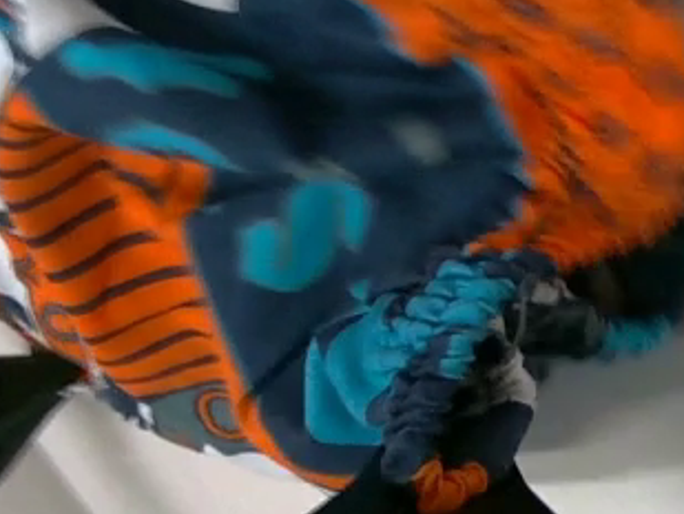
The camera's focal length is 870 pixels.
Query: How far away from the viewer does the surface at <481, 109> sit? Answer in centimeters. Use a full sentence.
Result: The z-distance from the camera to the surface at <481, 109> is 13.6 centimetres.
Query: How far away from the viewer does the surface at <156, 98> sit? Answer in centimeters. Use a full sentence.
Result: The z-distance from the camera to the surface at <156, 98> is 16.4 centimetres.
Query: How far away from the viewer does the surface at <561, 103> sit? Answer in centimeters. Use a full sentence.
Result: The z-distance from the camera to the surface at <561, 103> is 12.5 centimetres.
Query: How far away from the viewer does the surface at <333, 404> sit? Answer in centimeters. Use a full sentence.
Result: The z-distance from the camera to the surface at <333, 404> is 14.6 centimetres.
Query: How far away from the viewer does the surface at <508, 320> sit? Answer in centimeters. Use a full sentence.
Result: The z-distance from the camera to the surface at <508, 320> is 12.5 centimetres.
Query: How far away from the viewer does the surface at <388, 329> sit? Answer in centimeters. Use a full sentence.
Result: The z-distance from the camera to the surface at <388, 329> is 13.3 centimetres.
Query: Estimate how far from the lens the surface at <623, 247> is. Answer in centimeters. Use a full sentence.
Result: The depth of the surface at <623, 247> is 13.9 centimetres.
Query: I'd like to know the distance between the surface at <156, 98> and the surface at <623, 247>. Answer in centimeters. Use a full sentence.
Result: As the crow flies, the surface at <156, 98> to the surface at <623, 247> is 8.7 centimetres.
